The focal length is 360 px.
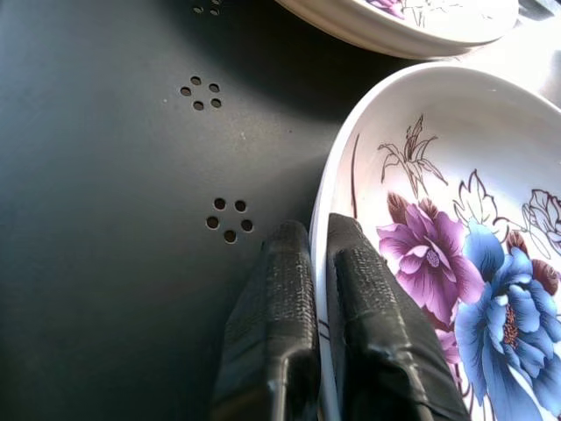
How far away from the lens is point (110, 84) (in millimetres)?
120

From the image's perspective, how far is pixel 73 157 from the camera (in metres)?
0.105

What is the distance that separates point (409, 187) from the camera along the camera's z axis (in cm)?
14.1

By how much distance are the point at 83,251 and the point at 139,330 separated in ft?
0.087

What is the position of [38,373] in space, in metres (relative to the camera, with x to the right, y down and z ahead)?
(-0.057, 0.040, 0.084)

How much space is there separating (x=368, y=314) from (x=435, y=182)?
4.16 inches

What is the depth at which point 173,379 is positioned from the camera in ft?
0.299

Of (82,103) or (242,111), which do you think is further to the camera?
(242,111)

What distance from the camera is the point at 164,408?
8.7 centimetres

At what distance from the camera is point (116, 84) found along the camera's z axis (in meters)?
0.121

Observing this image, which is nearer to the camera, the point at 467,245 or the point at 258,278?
the point at 258,278

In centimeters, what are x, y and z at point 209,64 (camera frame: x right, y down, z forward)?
(-2.8, -5.5, 14.0)

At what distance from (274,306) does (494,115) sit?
144 mm

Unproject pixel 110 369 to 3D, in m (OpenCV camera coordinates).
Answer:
(-0.042, 0.042, 0.089)

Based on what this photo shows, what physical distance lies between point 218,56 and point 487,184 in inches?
5.16

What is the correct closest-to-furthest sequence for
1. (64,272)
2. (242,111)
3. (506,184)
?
(64,272), (242,111), (506,184)

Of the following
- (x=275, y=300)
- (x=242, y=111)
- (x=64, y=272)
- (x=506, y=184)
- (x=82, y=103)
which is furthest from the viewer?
(x=506, y=184)

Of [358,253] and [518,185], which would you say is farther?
[518,185]

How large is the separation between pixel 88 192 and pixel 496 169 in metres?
0.167

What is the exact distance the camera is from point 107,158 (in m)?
0.109

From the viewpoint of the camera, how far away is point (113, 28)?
0.131m

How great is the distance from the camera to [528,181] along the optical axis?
16.3 cm

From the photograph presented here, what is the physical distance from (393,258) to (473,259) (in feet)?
0.141
